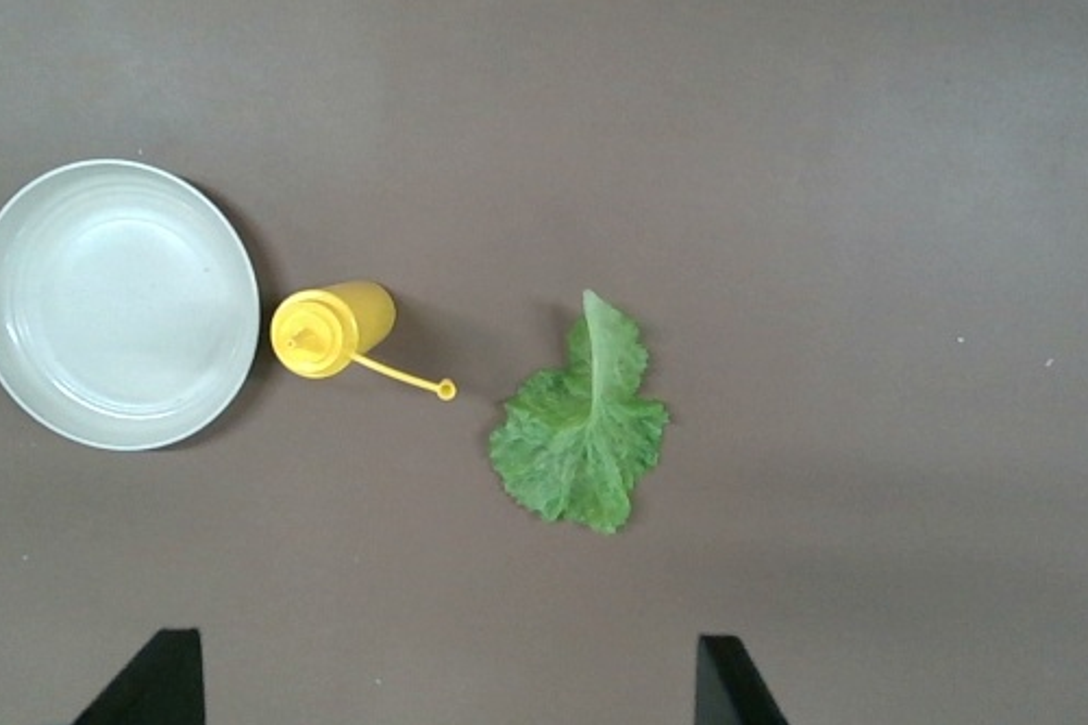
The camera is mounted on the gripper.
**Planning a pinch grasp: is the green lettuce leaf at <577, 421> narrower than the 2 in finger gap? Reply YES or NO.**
NO

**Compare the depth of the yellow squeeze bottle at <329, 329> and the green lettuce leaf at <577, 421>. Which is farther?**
The green lettuce leaf

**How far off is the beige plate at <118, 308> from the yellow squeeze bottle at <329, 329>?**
9.1 in

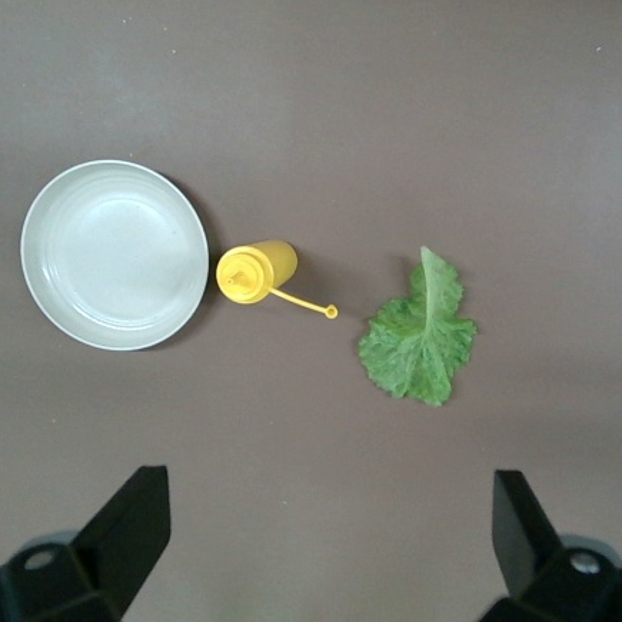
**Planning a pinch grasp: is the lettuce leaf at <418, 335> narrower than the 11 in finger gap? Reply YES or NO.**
YES

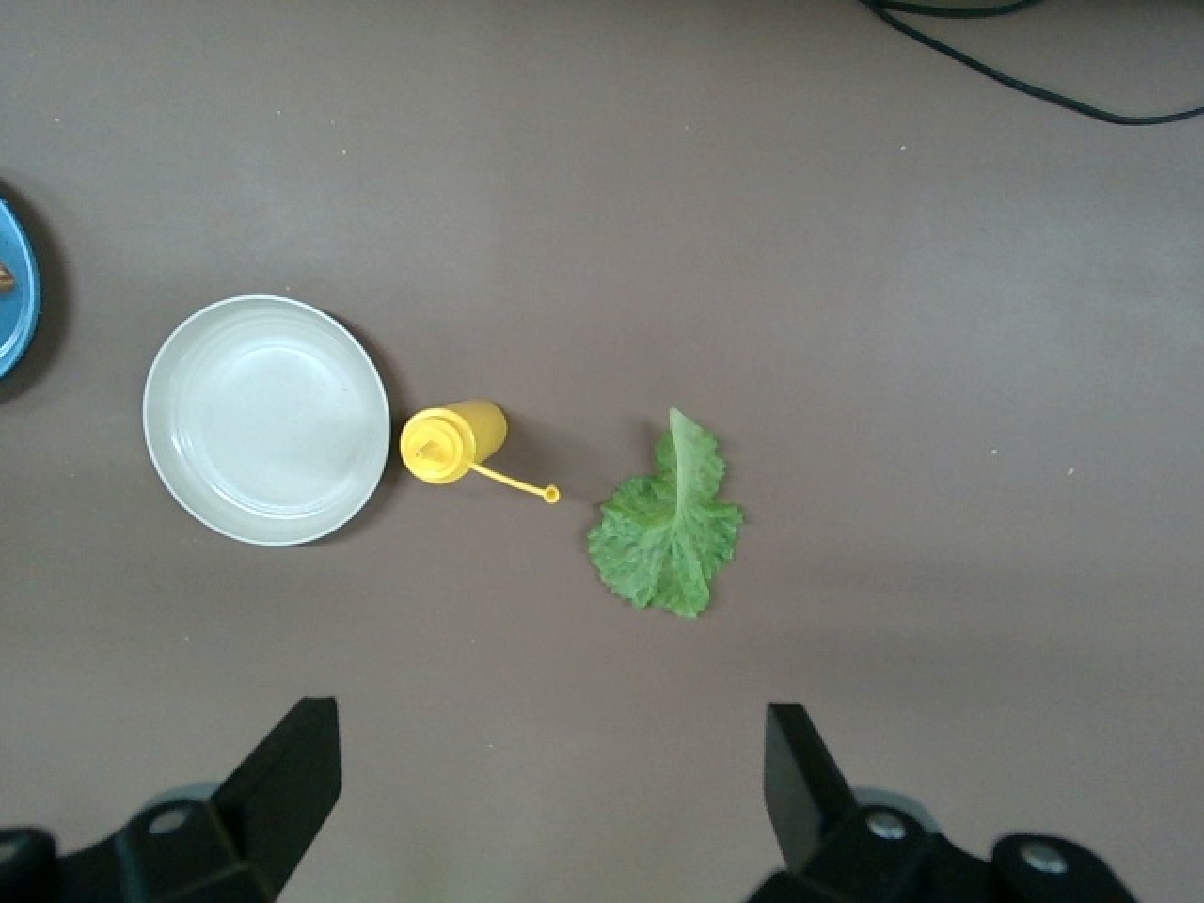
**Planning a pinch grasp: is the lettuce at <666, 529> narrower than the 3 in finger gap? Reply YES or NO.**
NO

